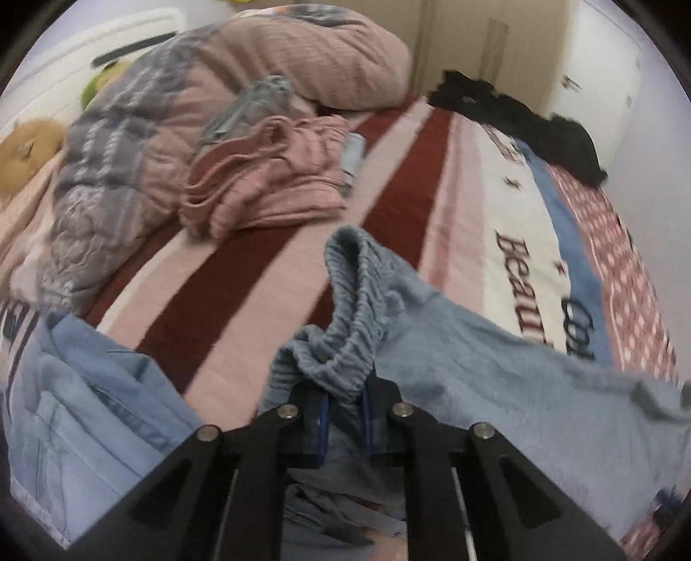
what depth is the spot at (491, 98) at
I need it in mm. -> 609 millimetres
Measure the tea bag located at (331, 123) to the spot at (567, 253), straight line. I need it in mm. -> no tea bag in view
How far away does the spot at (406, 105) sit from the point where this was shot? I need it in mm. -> 667 millimetres
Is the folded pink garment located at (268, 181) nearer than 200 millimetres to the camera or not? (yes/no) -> no
